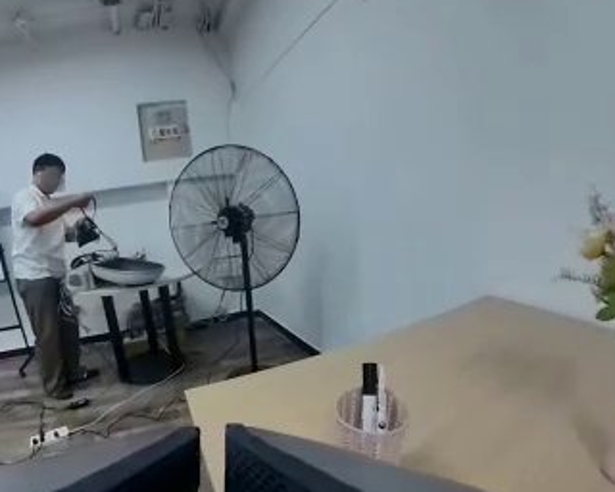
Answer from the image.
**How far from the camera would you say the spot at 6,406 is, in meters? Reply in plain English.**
1.08 m, roughly.

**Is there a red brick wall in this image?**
no

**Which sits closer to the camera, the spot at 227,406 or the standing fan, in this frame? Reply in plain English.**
The spot at 227,406 is closer to the camera.

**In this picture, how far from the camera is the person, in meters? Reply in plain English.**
I'd estimate 1.31 m.

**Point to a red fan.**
I don't see a red fan.

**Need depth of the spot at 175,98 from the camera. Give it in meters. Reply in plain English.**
It's about 2.45 m away.

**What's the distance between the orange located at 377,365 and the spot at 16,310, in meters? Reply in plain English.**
This photo doesn't show any orange.

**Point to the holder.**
369,425

